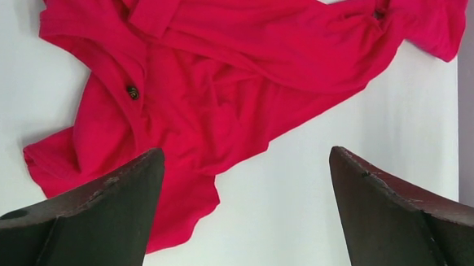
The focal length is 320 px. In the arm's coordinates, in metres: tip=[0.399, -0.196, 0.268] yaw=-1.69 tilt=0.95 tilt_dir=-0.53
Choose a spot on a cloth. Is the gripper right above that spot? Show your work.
Cloth: at (209, 63)
Where the gripper would land: (143, 125)
Offset right in the image ≈ 0.081 m
Offset up in the image ≈ 0.074 m
Image right, in the arm's axes = (cos(yaw), sin(yaw)) = (cos(-1.69), sin(-1.69)) = (-0.119, -0.993)
Image up, in the arm's axes = (-sin(yaw), cos(yaw)) = (0.993, -0.119)
Move = offset right × image right + offset up × image up = 0.081 × (-0.119, -0.993) + 0.074 × (0.993, -0.119) = (0.064, -0.089) m
Goal = tip + move = (0.399, -0.196) + (0.064, -0.089) = (0.463, -0.285) m
Length of the move = √(0.064² + (-0.089)²) = 0.110 m
Lined up (within 0.02 m)? 0.110 ≥ 0.02, so no
